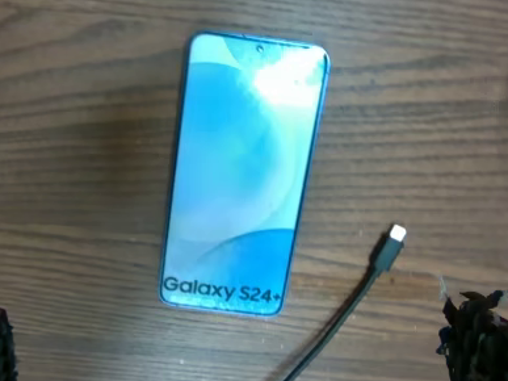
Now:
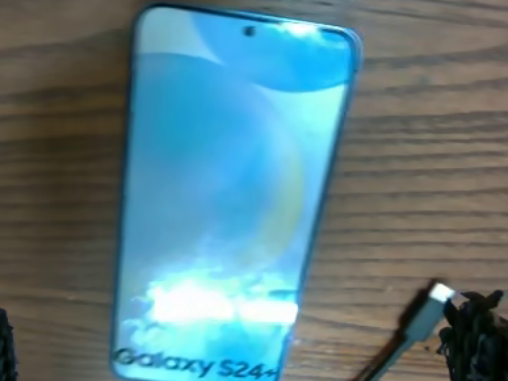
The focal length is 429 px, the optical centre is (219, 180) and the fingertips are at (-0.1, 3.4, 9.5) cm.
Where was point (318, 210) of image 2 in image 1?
[306, 172]
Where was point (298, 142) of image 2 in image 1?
[292, 123]
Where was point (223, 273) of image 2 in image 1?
[241, 221]
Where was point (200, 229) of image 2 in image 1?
[226, 187]
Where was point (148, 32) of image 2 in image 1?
[197, 49]
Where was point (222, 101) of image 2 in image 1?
[243, 94]
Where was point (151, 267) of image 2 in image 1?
[191, 215]
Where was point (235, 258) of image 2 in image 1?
[249, 209]
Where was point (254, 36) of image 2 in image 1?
[263, 52]
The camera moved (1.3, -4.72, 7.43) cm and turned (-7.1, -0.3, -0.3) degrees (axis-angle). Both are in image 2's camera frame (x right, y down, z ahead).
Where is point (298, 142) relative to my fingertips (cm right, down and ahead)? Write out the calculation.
Same point in image 1: (292, 123)
Lens distortion: small
Without the rotation = (292, 123) rotated by (7.1, 0.3, 0.3) degrees = (297, 68)
Disparity in y = 68 − 142 = -74 px
Pixels from centre = 68 − 180 = -112 px
Depth = (focal length × move down − pixels from centre × move ahead) ÷ disparity = (429 × (-4.72) − (-112) × 7.43) ÷ (-74) = (-2024.88 − (-832.16)) ÷ (-74) = -1192.72 ÷ (-74) = 16.1 cm
Right of the camera = (x − centre x) × depth ÷ focal length = (298 − 219) × 16.1 ÷ 429 = 3.0 cm
Down from the camera = (y − centre y) × depth ÷ focal length = (142 − 180) × 16.1 ÷ 429 = -1.4 cm
From the fingertips = (right, down, depth) − fingertips = (3.0, -1.4, 16.1) − (-0.1, 3.4, 9.5) = (3.1, -4.8, 6.6) cm
Would closing now pinch that exact spot? no
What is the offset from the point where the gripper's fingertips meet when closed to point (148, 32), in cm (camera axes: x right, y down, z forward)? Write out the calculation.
Same point in image 1: (197, 49)
Lens distortion: small
Without the rotation = (197, 49) rotated by (7.1, 0.3, 0.3) degrees = (199, -12)
Disparity in x = 199 − 148 = 51 px
Pixels from centre = 199 − 219 = -20 px
Depth = (focal length × move right − pixels from centre × move ahead) ÷ disparity = (429 × 1.3 − (-20) × 7.43) ÷ 51 = (557.7 − (-148.6)) ÷ 51 = 706.3 ÷ 51 = 13.8 cm
Right of the camera = (x − centre x) × depth ÷ focal length = (148 − 219) × 13.8 ÷ 429 = -2.3 cm
Down from the camera = (y − centre y) × depth ÷ focal length = (32 − 180) × 13.8 ÷ 429 = -4.8 cm
From the fingertips = (right, down, depth) − fingertips = (-2.3, -4.8, 13.8) − (-0.1, 3.4, 9.5) = (-2.2, -8.2, 4.3) cm
Would closing now pinch that exact spot? no
